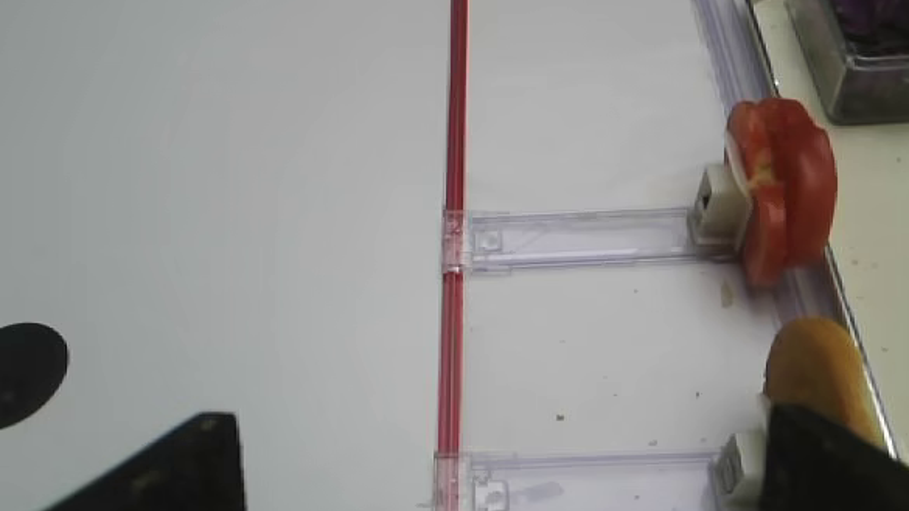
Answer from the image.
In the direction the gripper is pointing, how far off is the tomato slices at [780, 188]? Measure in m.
0.231m.
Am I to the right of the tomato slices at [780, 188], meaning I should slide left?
Nope.
